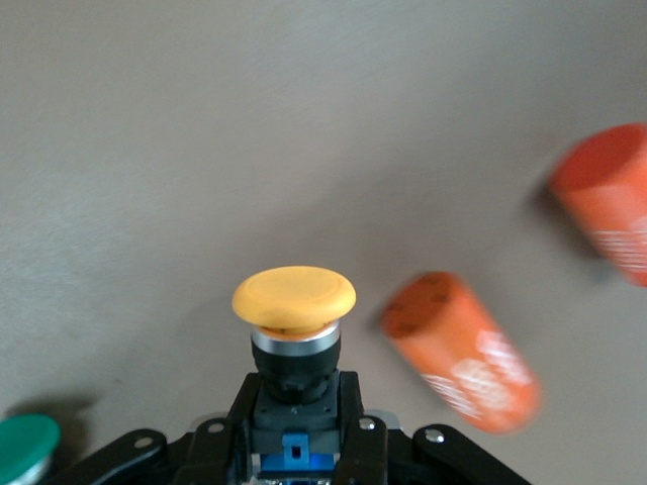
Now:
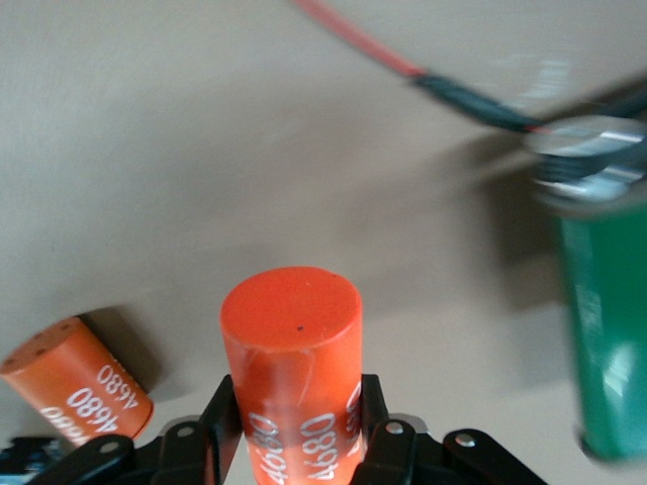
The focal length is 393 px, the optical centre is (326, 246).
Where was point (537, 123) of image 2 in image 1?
out of view
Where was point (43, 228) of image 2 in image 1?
[392, 171]
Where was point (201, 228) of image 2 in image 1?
[549, 117]
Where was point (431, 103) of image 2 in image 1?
out of view
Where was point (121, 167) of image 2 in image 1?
[474, 68]
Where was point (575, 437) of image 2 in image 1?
out of view
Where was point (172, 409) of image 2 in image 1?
hidden
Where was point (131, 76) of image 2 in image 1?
out of view
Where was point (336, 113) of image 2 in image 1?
out of view
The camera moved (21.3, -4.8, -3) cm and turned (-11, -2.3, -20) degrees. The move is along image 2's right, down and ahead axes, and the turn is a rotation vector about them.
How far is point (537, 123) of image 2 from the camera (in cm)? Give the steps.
Same point in image 1: out of view, so can't triangulate
Depth: about 18.5 cm
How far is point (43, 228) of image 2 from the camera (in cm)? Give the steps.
Same point in image 1: (392, 171)
Lens distortion: small
With the camera's turn undone = (392, 171) rotated by (11, 2.3, 20) degrees = (449, 122)
Shift in x = 449 - 43 = 406 px
Pixels from centre = 449 - 326 = 123 px
Depth = (focal length * move right - pixels from centre * move ahead) / shift = (393 * 21.3 - 123 * (-3)) / 406 = (8370.9 - (-369)) / 406 = 8739.9 / 406 = 21.5 cm
